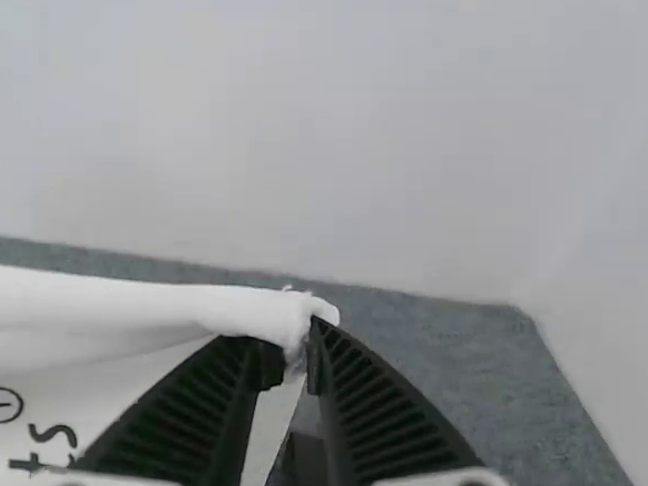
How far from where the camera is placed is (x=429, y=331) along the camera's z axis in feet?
2.021

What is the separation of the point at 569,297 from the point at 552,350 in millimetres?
71

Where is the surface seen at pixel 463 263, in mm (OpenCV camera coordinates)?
(189, 27, 676)

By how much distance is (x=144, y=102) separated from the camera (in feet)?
1.657

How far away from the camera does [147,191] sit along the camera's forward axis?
1.864ft

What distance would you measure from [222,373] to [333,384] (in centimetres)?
2.3

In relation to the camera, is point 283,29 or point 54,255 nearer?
point 283,29

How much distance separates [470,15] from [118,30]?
1.082 feet

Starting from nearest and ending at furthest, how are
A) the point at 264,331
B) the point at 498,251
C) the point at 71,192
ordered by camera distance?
the point at 264,331, the point at 71,192, the point at 498,251

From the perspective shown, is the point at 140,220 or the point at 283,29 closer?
the point at 283,29

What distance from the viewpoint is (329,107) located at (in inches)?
20.68

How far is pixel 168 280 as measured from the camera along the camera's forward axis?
1.919 feet

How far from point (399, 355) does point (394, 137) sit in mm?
247

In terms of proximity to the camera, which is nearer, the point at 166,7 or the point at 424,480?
the point at 424,480

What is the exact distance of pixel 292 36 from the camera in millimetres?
480

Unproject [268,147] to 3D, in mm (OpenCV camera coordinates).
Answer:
(-60, -105, 548)

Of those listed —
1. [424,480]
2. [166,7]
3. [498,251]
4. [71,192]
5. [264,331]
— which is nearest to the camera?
[424,480]

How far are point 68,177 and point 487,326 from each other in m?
0.531

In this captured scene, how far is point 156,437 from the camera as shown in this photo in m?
0.086

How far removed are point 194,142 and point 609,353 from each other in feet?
1.714

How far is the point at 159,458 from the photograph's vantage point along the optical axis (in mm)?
82

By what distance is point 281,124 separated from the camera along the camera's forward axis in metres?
0.532

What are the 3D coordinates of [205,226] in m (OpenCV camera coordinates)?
(-0.142, -0.020, 0.603)
